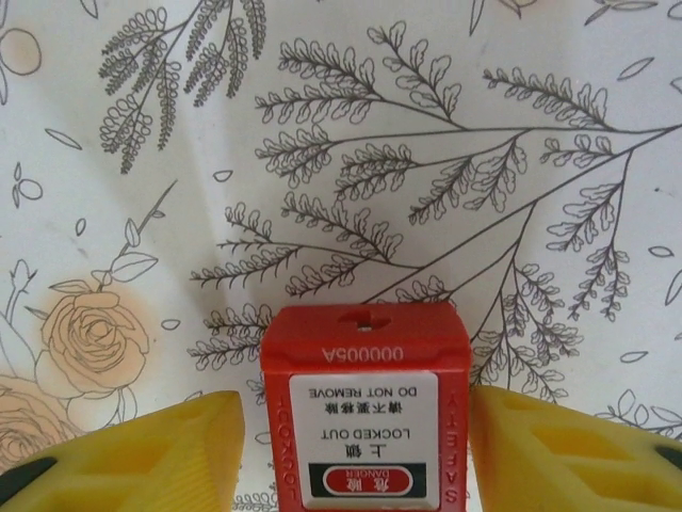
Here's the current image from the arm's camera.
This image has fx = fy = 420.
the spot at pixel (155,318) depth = 9.8 cm
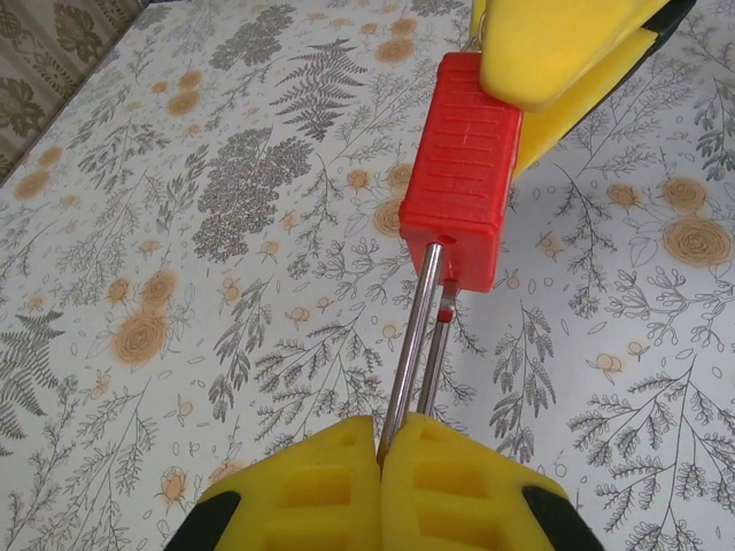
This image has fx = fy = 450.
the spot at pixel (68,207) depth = 44.2 cm
